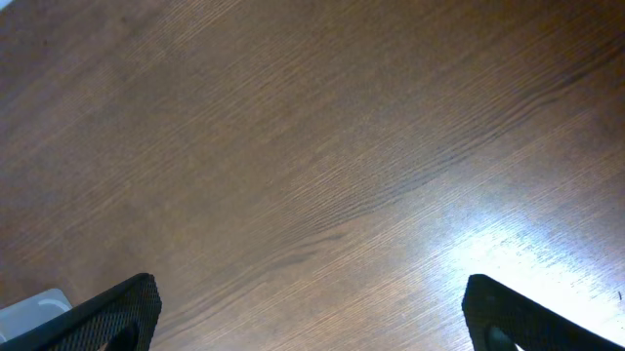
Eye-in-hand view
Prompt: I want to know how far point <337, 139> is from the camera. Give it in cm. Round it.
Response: 35 centimetres

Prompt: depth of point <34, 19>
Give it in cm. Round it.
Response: 36 centimetres

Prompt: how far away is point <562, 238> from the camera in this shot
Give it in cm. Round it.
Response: 34 centimetres

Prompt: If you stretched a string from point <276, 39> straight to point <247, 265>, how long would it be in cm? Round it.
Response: 26 centimetres

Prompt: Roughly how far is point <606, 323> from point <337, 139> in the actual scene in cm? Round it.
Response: 36 centimetres

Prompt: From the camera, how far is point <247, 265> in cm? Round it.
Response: 36 centimetres

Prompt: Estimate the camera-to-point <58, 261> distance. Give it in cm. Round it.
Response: 38 centimetres

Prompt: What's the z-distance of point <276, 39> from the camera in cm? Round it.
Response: 34 centimetres

